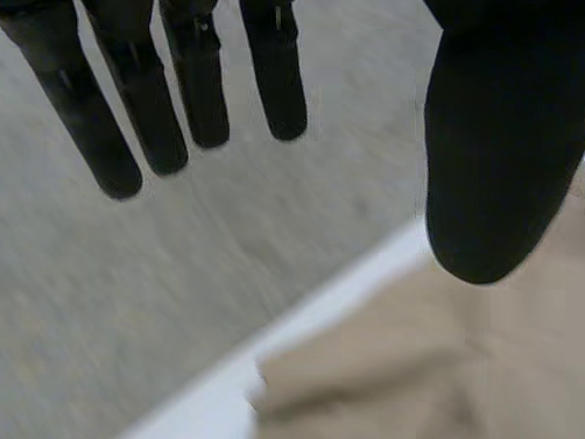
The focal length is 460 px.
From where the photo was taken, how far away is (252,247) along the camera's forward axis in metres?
0.670

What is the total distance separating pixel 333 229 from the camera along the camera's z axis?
0.723 m

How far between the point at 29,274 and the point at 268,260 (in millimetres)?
320

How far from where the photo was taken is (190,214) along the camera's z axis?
635mm

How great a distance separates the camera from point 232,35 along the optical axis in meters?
0.668

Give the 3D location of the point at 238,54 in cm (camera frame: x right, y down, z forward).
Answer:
(-7.9, -24.0, 67.0)

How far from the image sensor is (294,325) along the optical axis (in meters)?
0.635

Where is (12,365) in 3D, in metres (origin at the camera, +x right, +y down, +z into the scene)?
(-0.349, 0.181, 0.540)

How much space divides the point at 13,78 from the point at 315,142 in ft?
1.371

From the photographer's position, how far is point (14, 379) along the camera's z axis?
21.29 inches

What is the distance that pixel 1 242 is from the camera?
541mm

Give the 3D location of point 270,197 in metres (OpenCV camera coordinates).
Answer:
(-0.033, -0.033, 0.684)

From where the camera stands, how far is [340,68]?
2.419ft

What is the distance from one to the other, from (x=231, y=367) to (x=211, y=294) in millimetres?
105

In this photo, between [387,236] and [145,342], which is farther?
[387,236]

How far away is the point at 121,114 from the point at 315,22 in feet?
1.088

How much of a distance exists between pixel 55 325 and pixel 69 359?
0.048 metres

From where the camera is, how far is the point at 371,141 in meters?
0.755

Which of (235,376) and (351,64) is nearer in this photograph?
(235,376)

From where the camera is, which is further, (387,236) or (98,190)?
(387,236)

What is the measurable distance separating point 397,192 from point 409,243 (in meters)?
0.113
